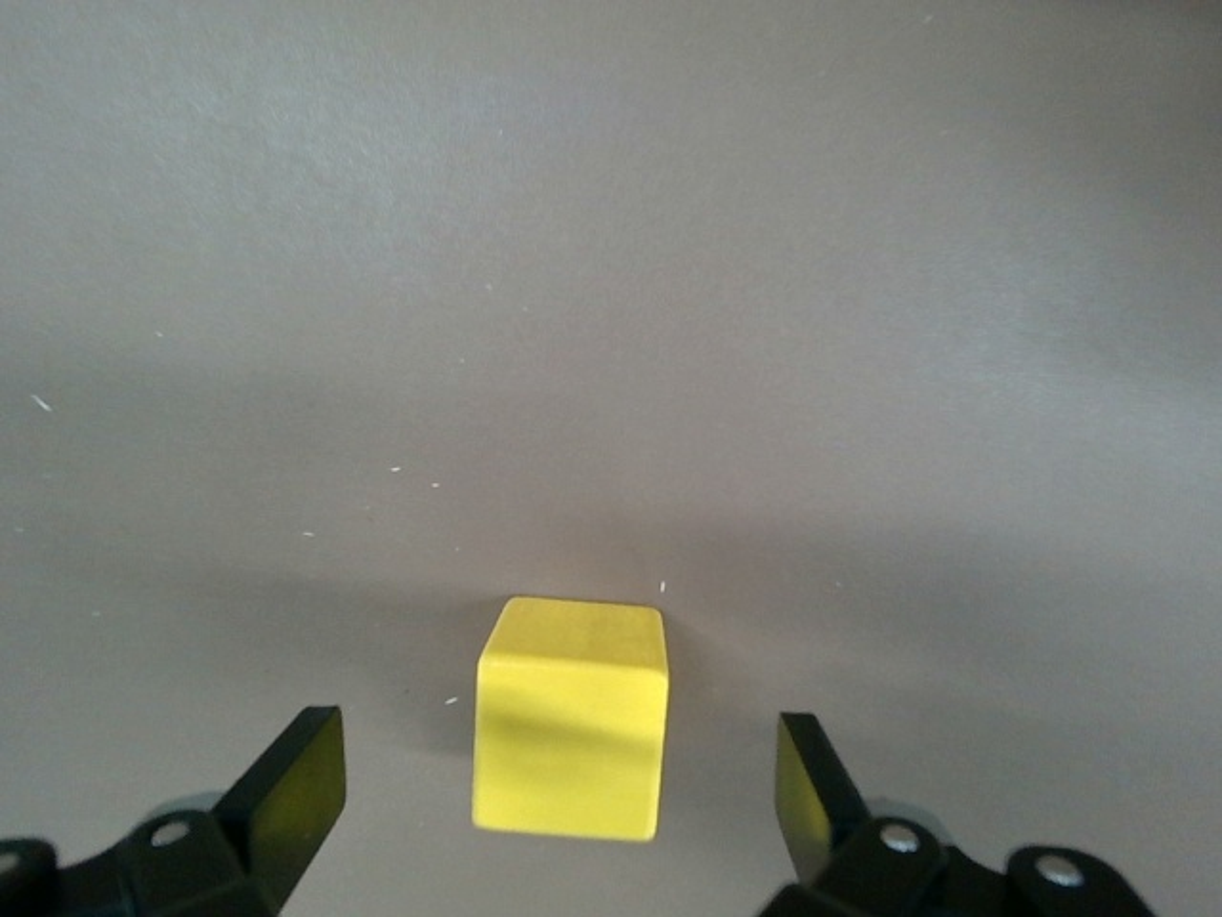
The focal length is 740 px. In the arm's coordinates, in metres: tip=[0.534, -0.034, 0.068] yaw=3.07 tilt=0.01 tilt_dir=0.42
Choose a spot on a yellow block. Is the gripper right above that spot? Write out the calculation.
Yellow block: pixel (575, 679)
Going straight down, the gripper lands at: (572, 691)
Error right in the image ≈ 0.001 m
Error up in the image ≈ 0.003 m
Image right, in the arm's axes = (cos(yaw), sin(yaw)) = (cos(3.07), sin(3.07)) = (-0.997, 0.072)
Image up, in the arm's axes = (-sin(yaw), cos(yaw)) = (-0.072, -0.997)
Move = error right * image right + error up * image up = 0.001 * (-0.997, 0.072) + 0.003 * (-0.072, -0.997) = (-0.001, -0.003) m
Target = tip + move = (0.534, -0.034) + (-0.001, -0.003) = (0.533, -0.037) m
Length of the move = sqrt((-0.001)^2 + (-0.003)^2) = 0.003 m
Lined up (within 0.02 m)? 0.003 < 0.02, so yes
